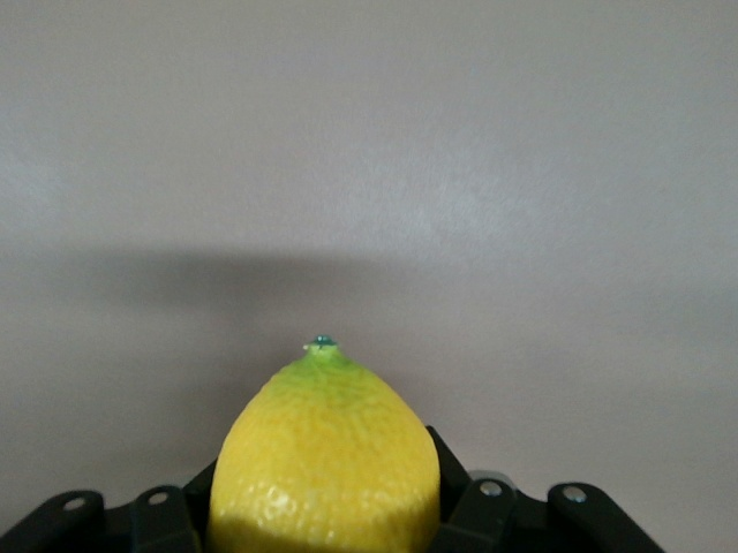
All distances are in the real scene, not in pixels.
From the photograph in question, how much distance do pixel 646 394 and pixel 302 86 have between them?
0.255 meters

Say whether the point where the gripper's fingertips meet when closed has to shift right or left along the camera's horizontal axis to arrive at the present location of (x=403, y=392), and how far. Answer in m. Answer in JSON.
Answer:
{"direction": "right", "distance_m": 0.028}

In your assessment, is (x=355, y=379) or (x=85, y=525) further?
(x=355, y=379)

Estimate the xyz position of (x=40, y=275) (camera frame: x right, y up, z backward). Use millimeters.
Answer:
(-176, 1, -235)

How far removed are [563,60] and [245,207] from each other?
0.610 ft

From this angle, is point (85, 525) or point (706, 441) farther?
point (706, 441)

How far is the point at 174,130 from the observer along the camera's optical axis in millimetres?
231

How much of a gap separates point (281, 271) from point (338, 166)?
0.063 metres

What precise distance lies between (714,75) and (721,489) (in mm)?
234

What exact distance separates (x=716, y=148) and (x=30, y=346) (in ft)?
1.270

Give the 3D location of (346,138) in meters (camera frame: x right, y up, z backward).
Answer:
(-0.013, 0.073, -0.234)

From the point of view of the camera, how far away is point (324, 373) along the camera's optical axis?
131 millimetres

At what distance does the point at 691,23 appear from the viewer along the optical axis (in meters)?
0.235

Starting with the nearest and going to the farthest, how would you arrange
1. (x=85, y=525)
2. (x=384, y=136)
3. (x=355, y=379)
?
(x=85, y=525) → (x=355, y=379) → (x=384, y=136)

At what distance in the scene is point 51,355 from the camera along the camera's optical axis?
23.9 cm

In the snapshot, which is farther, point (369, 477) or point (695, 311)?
point (695, 311)

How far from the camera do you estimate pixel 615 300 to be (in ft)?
0.808

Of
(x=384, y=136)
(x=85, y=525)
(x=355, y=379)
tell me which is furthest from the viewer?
(x=384, y=136)

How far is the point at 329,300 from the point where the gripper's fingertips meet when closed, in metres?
0.092

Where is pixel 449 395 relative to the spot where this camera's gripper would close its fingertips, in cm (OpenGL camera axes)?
(5.4, -0.6, -8.4)

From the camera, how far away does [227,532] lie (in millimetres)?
106

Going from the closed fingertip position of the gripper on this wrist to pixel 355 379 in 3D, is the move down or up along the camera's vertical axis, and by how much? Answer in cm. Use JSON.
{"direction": "up", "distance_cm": 3.0}

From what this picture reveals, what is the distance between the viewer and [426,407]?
0.814 feet

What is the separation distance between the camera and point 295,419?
0.118 meters

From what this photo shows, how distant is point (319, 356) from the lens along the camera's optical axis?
5.48 inches

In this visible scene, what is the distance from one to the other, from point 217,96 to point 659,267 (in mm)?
256

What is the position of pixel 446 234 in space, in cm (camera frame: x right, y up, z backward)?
(4.0, 2.4, -24.0)
